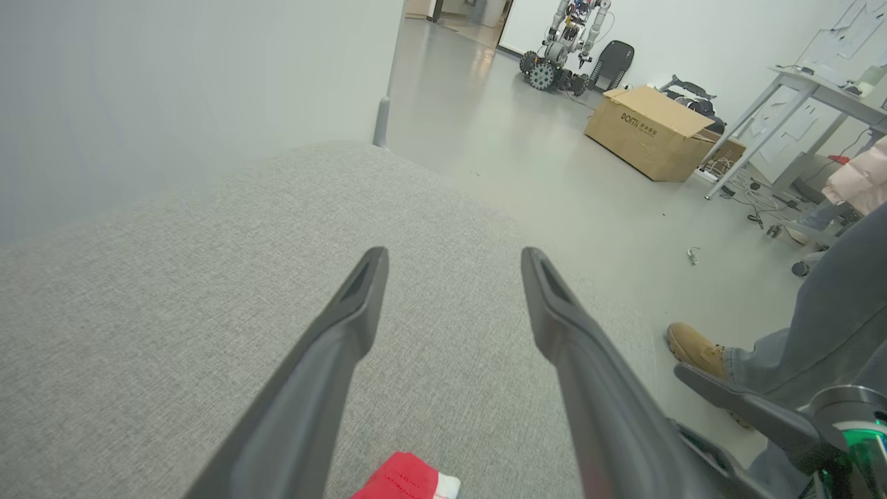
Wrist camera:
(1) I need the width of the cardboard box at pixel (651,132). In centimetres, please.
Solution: 43.4cm
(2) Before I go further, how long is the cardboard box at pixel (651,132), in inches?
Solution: 26.2in, roughly.
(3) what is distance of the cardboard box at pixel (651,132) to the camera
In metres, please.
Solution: Maybe 1.842m.
